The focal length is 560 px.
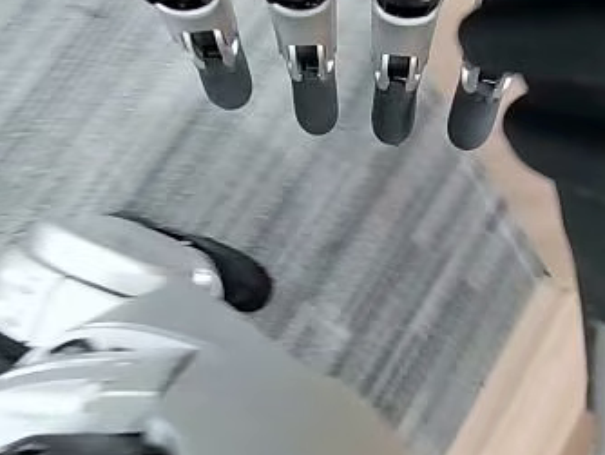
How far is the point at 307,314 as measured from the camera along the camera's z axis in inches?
25.57

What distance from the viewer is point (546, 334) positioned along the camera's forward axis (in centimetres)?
68.3

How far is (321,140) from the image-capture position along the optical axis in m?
0.658

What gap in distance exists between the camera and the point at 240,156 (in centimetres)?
63.1

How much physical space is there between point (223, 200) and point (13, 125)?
8.02 inches

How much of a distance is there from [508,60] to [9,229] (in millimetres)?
585

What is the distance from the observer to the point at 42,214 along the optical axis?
57.4 cm

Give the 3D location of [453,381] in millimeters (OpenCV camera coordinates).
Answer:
(195, 199, 707)

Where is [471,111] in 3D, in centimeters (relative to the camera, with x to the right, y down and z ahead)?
(4.7, -3.2, 15.7)

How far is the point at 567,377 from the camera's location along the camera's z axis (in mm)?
689

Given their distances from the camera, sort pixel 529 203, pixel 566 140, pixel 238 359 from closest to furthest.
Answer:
pixel 566 140 → pixel 238 359 → pixel 529 203

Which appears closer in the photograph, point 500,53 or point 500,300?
point 500,53

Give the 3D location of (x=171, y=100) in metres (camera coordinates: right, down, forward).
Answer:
(-0.133, -0.130, 0.612)

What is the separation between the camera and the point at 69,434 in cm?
14.0

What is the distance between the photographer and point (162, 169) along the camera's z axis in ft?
1.994

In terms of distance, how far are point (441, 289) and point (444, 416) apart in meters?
0.164

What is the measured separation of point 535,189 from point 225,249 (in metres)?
0.356

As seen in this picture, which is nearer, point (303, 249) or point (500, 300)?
point (303, 249)

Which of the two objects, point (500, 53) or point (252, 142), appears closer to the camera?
point (500, 53)

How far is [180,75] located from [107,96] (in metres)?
0.075

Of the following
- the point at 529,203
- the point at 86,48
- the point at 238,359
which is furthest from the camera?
the point at 529,203

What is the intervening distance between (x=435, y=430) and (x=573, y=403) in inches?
7.10

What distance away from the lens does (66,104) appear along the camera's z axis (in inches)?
23.01
